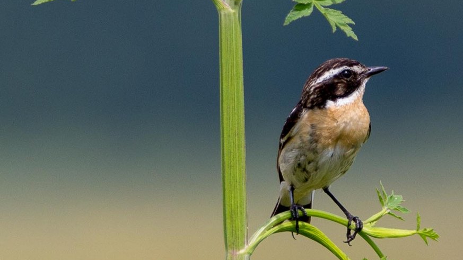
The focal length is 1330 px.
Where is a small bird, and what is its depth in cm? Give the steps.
Location: (324, 137)
Endpoints: (296, 231), (348, 60)
Size in pixels = sqrt((348 - 296)^2 + (231 - 60)^2) = 179 px
Physical size ≈ 10.1 cm
Depth = focal length * physical size / size in pixels = 1330 * 10.1 / 179 = 75.0 cm
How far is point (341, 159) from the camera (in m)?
0.75
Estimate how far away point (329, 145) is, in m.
0.74
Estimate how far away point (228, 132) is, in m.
0.56
